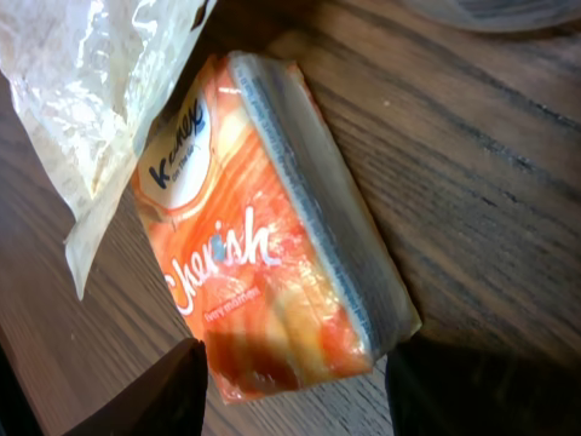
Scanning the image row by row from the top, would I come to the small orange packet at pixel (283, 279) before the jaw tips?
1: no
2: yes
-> 2
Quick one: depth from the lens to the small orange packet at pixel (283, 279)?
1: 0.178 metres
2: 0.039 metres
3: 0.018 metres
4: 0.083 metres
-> 4
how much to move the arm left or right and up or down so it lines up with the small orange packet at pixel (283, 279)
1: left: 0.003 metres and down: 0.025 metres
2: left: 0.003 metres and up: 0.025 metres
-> 2
